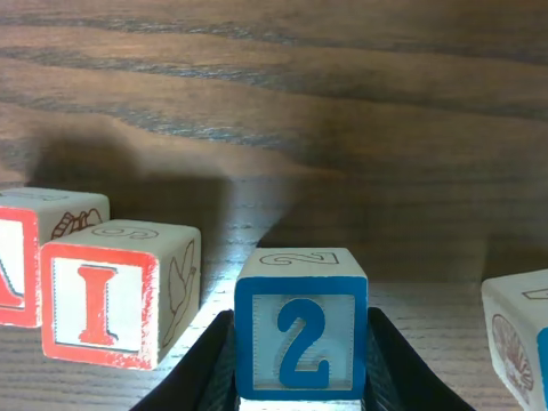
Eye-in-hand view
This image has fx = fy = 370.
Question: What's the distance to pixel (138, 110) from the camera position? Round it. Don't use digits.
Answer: eleven centimetres

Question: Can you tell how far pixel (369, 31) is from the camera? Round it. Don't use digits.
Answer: ten centimetres

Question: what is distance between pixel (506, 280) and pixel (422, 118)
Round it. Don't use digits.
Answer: five centimetres

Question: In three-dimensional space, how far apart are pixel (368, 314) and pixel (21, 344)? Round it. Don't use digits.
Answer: twelve centimetres

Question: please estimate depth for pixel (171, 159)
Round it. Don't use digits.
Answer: eleven centimetres

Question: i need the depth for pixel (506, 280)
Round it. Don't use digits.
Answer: ten centimetres

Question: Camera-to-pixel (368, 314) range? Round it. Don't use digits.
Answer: eight centimetres

